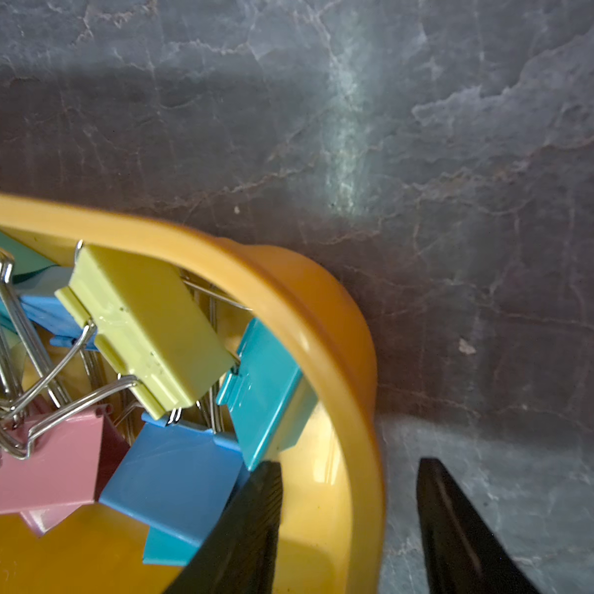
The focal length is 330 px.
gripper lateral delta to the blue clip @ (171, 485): 63 mm to the left
